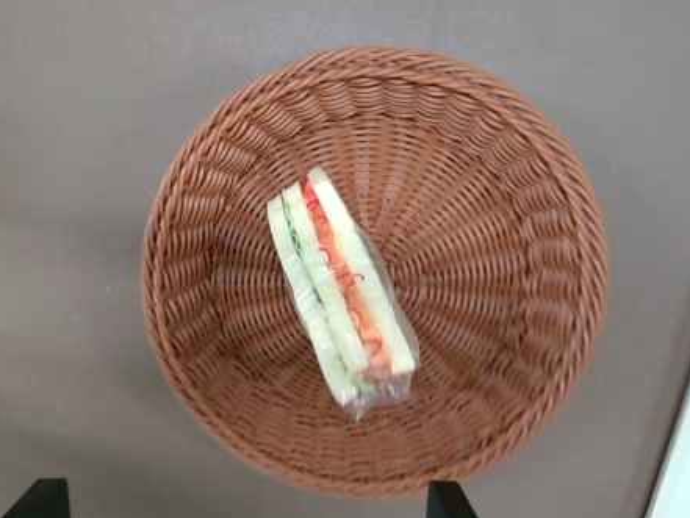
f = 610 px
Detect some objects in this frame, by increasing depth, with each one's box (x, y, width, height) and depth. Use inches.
- wrapped sandwich: [268, 169, 151, 250]; 12.9 in
- brown wicker basket: [142, 47, 465, 449]; 16.0 in

